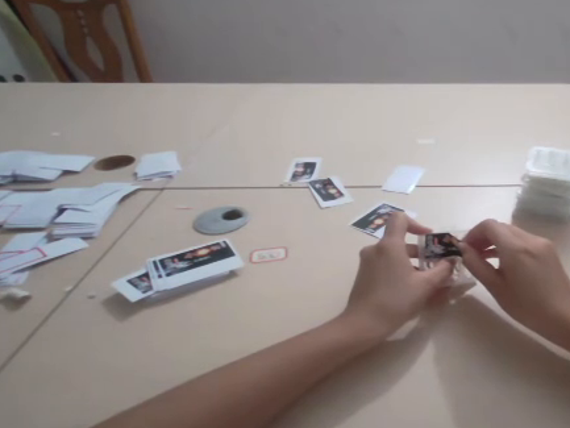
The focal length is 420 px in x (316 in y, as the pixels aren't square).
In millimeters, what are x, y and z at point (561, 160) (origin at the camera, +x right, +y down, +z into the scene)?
(297, -77, 390)

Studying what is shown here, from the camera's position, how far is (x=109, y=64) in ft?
6.86

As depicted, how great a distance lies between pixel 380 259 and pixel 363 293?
1.52 inches

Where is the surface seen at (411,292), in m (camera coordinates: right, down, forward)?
(0.099, 0.083, 0.321)

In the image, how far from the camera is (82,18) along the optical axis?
197.1cm

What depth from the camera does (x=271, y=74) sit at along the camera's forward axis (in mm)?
1890

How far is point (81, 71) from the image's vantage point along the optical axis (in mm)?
2174

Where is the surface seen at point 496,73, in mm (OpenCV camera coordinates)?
(902, -819, 1606)

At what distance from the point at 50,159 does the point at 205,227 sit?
0.32 meters

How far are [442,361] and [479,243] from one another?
12.9cm

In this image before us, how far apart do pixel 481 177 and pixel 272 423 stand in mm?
486

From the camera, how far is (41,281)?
1.671ft

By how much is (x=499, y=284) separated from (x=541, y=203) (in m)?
0.19

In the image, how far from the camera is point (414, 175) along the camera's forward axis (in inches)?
21.82

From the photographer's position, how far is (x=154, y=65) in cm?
204.2

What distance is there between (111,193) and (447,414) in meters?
0.52

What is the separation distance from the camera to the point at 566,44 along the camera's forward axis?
1.51 meters

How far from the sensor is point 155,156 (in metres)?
0.71
